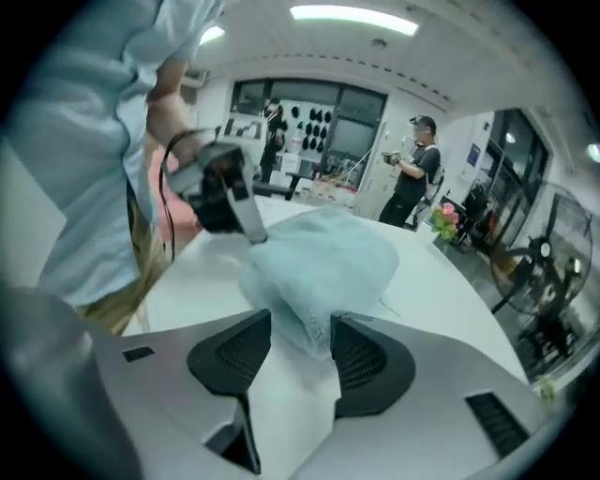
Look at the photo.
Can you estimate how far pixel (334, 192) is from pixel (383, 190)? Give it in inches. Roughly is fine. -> 36 in
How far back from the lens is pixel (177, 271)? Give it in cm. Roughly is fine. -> 15 cm
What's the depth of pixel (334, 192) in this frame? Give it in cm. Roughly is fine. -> 261 cm
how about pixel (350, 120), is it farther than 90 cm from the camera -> yep
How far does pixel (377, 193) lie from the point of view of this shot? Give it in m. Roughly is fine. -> 2.27 m
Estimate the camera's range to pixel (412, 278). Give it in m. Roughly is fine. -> 0.24 m
